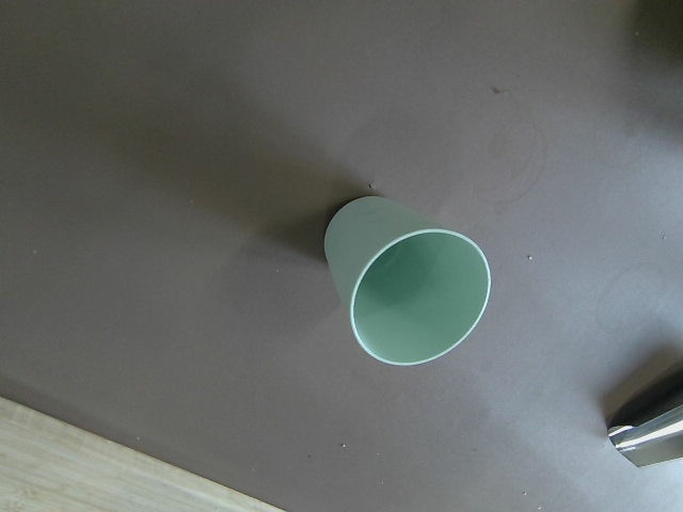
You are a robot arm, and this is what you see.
please estimate depth for pixel [453, 278]
In inches, please. 10.9
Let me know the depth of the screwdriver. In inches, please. Not in view.
Can the camera see the cup right now? Write 1 for yes and 0 for no. 1
